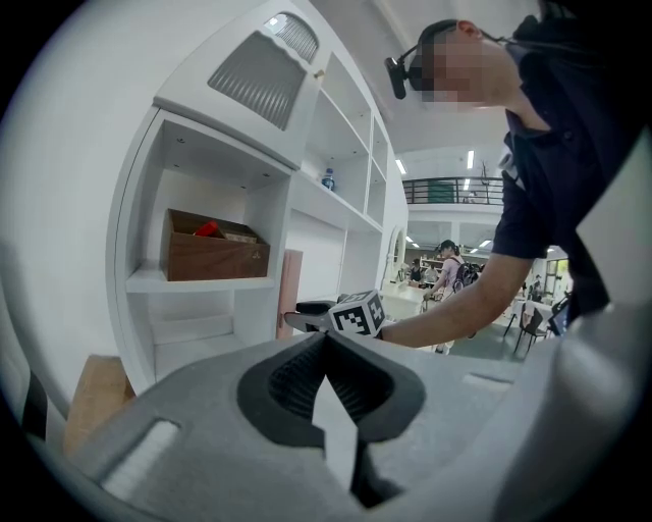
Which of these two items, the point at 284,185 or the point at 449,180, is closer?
the point at 284,185

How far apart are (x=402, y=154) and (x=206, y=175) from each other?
214.86 inches

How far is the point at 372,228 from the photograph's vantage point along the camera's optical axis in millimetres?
803

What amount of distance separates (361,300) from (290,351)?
18.2 cm

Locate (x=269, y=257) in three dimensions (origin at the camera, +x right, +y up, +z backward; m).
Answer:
(-0.123, 0.005, -0.326)

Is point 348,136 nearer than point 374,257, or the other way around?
point 348,136

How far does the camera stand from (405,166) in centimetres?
408.3

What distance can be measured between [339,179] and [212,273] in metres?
0.687

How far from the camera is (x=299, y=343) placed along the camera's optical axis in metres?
0.087

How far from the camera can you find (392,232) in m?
1.813

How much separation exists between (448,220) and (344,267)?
4.021 m

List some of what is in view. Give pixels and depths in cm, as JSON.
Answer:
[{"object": "pink box", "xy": [289, 292], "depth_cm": 34.1}]

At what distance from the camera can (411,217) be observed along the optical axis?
3.949 m

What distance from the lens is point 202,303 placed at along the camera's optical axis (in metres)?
0.393

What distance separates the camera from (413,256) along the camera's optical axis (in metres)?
5.001

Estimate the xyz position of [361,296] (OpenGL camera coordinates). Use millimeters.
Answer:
(64, -66, -266)

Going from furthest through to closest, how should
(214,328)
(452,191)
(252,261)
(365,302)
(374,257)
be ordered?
(452,191) > (374,257) > (214,328) > (252,261) > (365,302)

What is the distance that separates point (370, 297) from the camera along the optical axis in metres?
0.250
